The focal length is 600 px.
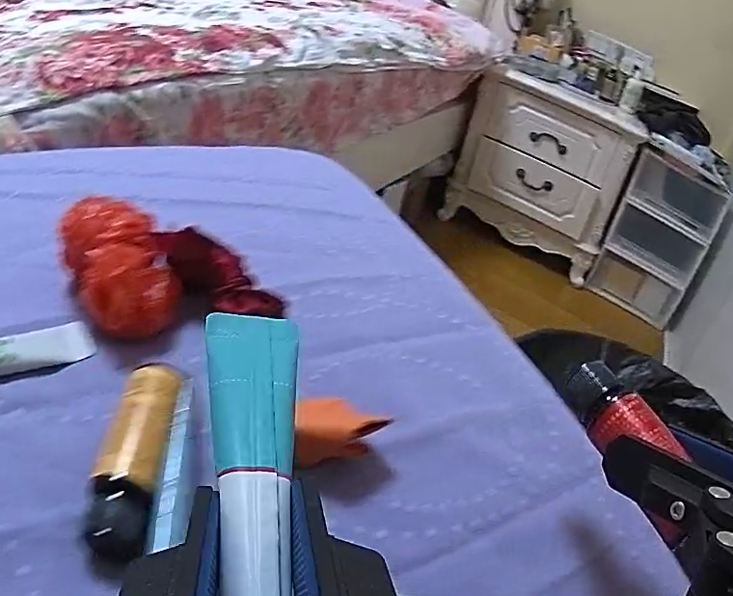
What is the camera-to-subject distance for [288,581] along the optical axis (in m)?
0.101

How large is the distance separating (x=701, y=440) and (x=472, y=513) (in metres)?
0.091

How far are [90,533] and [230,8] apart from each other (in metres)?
1.137

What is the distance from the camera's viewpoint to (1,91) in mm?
483

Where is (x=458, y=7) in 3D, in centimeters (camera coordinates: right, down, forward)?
(37.5, -106.2, 197.7)

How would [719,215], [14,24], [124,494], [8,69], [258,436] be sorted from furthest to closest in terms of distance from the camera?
[719,215] > [14,24] > [8,69] > [124,494] > [258,436]

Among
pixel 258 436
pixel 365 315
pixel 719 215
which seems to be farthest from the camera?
pixel 719 215

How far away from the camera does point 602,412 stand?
0.187m

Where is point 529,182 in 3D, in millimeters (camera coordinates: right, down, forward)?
(515, -362, 1789)

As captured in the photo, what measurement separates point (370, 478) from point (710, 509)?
12.5 cm

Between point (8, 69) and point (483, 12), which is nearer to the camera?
point (8, 69)

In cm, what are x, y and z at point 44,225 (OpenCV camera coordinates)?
(-18.1, -4.5, 30.1)

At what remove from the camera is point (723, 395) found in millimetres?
991

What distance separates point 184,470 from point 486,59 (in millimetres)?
1644

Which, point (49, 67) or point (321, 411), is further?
point (49, 67)

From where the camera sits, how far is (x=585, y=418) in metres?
0.192

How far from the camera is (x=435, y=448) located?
235mm

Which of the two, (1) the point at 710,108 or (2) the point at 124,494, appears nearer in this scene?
(2) the point at 124,494

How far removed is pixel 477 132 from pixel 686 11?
3.129 ft

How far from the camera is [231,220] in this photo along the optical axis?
1.136ft

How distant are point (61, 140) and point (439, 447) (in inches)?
19.98

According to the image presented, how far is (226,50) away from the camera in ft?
2.570

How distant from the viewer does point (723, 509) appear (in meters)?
0.123
